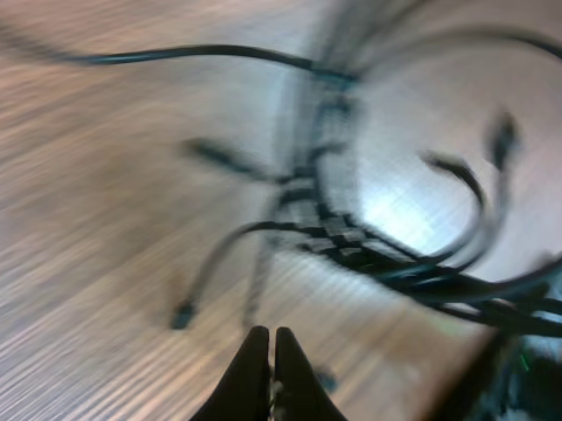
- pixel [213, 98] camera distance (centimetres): 20
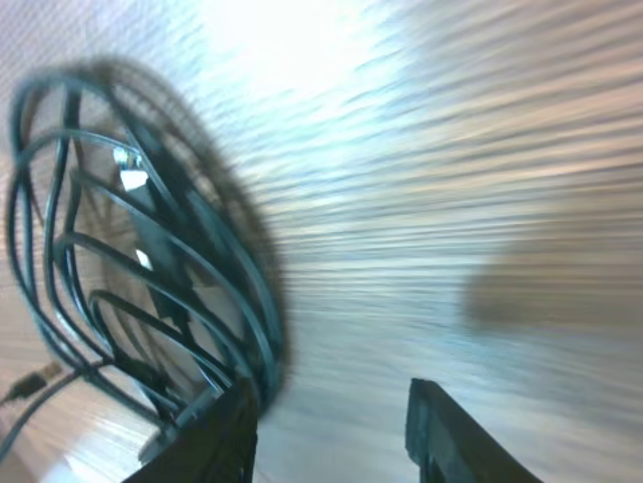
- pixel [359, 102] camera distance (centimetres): 9
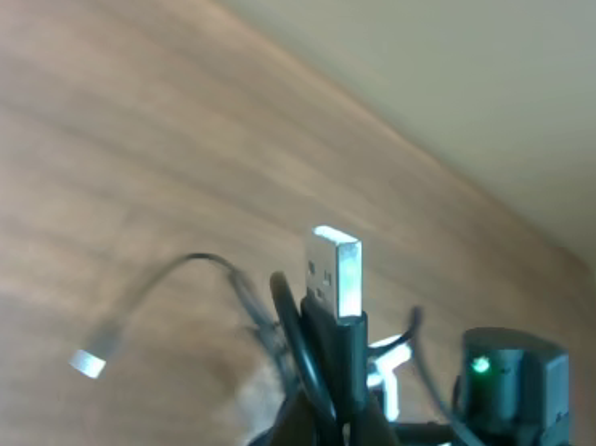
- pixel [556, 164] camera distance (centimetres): 77
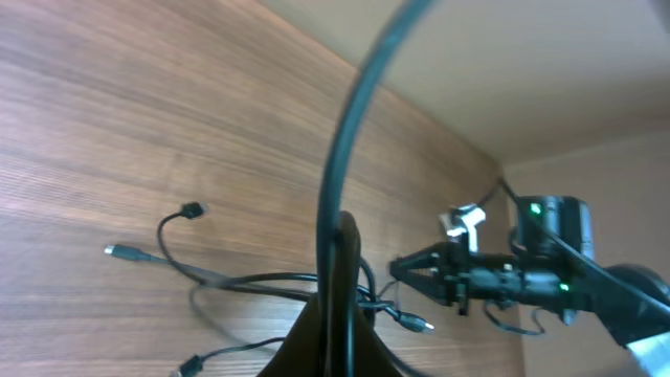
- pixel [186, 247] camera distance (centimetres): 38
